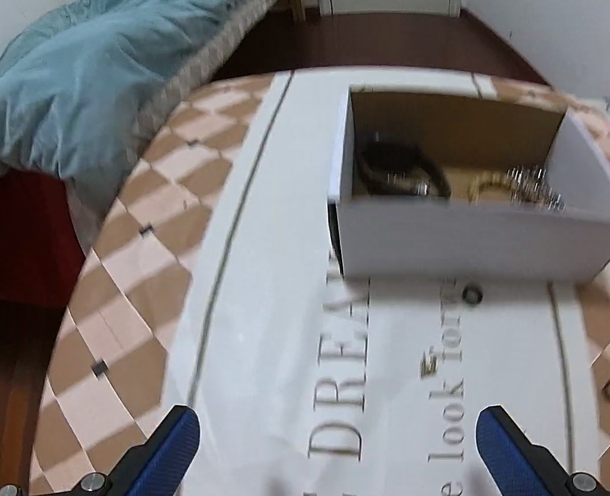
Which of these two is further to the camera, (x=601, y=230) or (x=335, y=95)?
(x=335, y=95)

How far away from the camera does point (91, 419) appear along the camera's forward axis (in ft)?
0.605

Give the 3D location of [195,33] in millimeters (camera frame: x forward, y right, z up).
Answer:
(525, -202, 396)

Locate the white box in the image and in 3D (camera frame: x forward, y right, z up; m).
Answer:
[480,240], at (0.170, 0.093, 0.006)

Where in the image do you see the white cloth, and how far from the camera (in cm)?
(388, 461), 14.8 cm

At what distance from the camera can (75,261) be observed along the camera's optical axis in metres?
0.428

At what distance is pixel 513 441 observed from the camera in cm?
7.2

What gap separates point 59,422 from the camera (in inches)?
7.31

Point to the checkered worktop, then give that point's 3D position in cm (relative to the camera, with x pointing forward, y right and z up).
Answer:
[133,240], at (27.4, -14.6, 1.1)

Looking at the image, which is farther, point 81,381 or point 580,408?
point 81,381

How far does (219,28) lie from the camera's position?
645 millimetres

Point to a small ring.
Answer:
[471, 295]

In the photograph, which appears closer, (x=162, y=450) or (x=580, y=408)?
(x=162, y=450)

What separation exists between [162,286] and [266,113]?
218 millimetres

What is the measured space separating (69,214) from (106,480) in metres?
0.431

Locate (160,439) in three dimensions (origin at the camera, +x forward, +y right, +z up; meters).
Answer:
(0.080, -0.042, -0.051)

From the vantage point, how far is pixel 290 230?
0.249 m

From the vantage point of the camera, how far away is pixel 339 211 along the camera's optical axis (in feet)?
0.550

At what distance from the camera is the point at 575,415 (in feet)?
0.454

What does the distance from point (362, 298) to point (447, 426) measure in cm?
9.0

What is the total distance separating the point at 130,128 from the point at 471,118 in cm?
38.7
